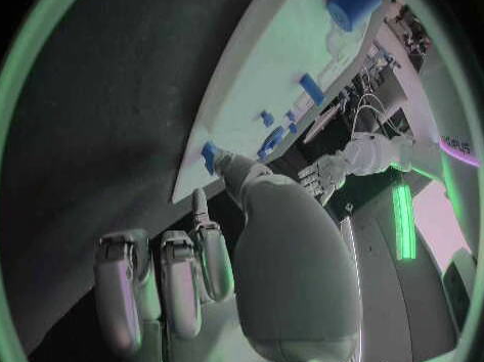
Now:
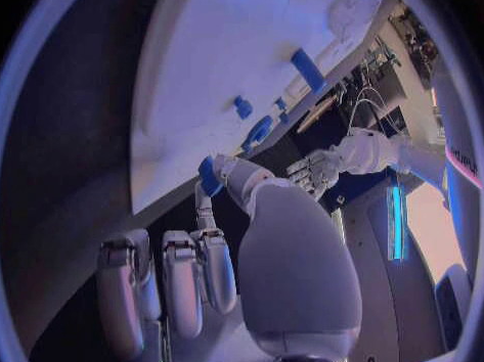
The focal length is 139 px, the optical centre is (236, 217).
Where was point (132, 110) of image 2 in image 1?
[199, 112]
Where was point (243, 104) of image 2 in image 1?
[267, 116]
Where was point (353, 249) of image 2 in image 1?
[363, 254]
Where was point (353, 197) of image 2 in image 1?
[362, 204]
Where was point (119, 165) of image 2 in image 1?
[177, 152]
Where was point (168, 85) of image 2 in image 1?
[230, 99]
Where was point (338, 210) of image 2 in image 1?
[347, 218]
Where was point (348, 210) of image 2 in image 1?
[357, 217]
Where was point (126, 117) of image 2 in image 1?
[194, 116]
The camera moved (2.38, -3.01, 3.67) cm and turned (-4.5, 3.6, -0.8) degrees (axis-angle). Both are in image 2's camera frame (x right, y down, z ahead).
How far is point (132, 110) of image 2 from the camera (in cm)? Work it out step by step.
In image 1: (199, 112)
Lens distortion: too large to triangulate
Depth ≈ 5.8 cm
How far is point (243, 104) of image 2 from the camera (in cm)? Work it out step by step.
In image 1: (267, 116)
Lens distortion: too large to triangulate
Depth ≈ 10.2 cm
